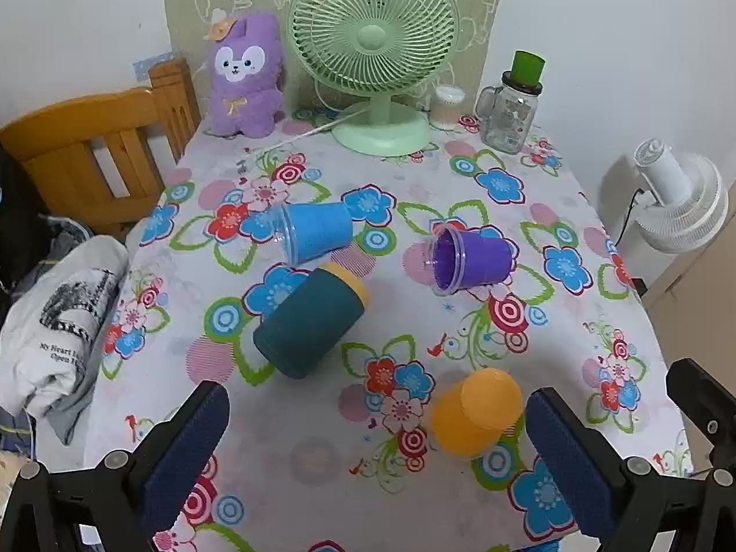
- Which side of the purple cup @ (x=460, y=257), right or left from the camera's view, is farther from the purple plush toy for a hand to reach in?
1: left
2: right
- 2
- Sweeping your gaze from the left side of the picture, which of the blue cup @ (x=308, y=231) or the purple cup @ (x=460, y=257) would you notice later?
1: the blue cup
2: the purple cup
- 2
- A vertical line sweeps across the photo from left to right. Which does it reach last, the green lid or the purple plush toy?
1: the green lid
2: the purple plush toy
- 1
- If this image had been mistakenly mirrored left-to-right, on which side of the green lid would the blue cup @ (x=308, y=231) appear, left or right?
1: right
2: left
- 1
- Starting a slow upward pan at the bottom of the picture, which would a viewer see before the other: the green lid or the blue cup @ (x=308, y=231)?
1: the blue cup
2: the green lid
- 1
